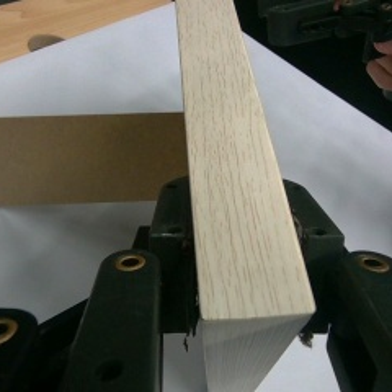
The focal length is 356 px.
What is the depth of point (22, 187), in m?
0.239
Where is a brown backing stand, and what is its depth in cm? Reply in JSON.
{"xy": [72, 155], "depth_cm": 23.7}
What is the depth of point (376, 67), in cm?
27.0
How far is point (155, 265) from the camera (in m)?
0.073
